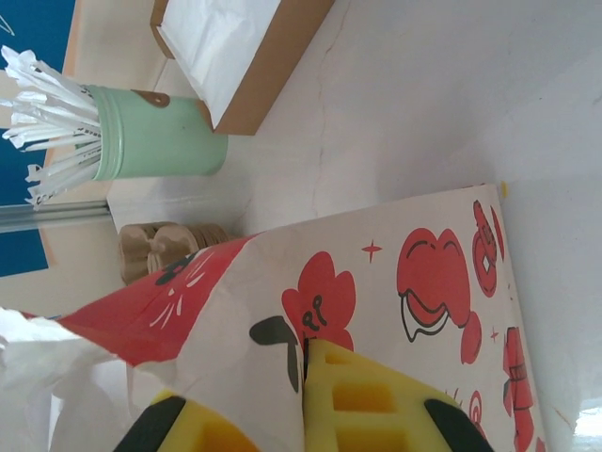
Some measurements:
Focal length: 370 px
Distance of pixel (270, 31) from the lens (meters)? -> About 0.332 meters.
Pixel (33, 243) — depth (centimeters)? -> About 79.5 centimeters.
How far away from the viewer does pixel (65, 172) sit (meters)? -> About 0.421 meters.
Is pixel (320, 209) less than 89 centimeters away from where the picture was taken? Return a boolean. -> True
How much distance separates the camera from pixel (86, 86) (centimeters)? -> About 39.0 centimeters.
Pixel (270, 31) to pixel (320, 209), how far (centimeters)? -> About 17.4 centimeters.
